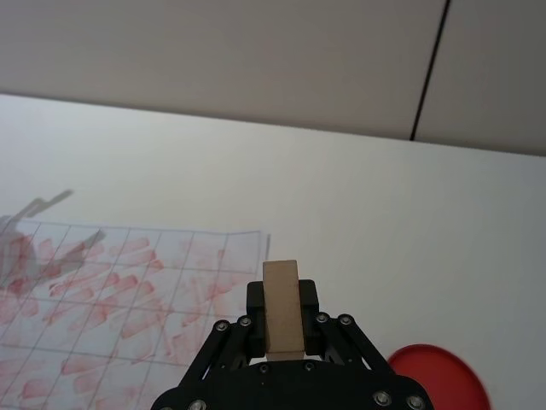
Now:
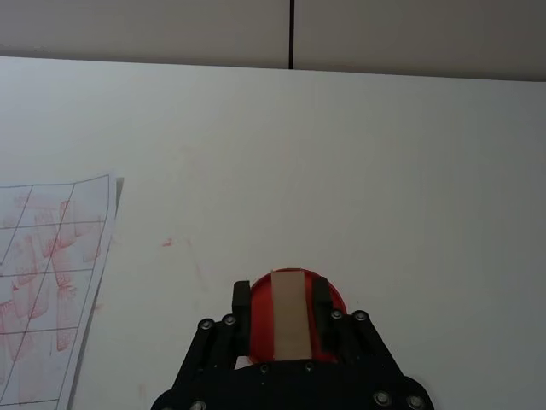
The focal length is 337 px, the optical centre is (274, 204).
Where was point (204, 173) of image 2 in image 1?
[343, 239]
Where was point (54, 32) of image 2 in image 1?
[210, 96]
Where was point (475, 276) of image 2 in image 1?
out of view
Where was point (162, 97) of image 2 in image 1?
[301, 162]
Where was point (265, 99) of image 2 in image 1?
[397, 172]
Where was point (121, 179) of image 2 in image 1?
[269, 236]
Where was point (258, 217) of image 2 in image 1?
[397, 289]
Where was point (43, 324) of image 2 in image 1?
hidden
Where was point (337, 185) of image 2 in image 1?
[474, 267]
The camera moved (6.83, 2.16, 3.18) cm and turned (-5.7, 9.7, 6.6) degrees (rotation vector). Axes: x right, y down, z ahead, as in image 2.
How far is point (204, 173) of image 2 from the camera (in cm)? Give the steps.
Match in image 1: (343, 239)
Lens distortion: small
With the camera's turn undone = (343, 239) rotated by (5.7, -9.7, -6.6) degrees = (286, 200)
Disparity in x = 286 - 204 = 82 px
Pixels from centre = 286 - 274 = 12 px
Depth = (focal length * move right - pixels from centre * move ahead) / disparity = (337 * 6.83 - 12 * 3.18) / 82 = (2301.71 - 38.16) / 82 = 2263.55 / 82 = 27.6 cm
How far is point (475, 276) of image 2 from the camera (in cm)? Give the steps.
Match in image 1: out of view, so can't triangulate
Estimated depth: about 22.8 cm
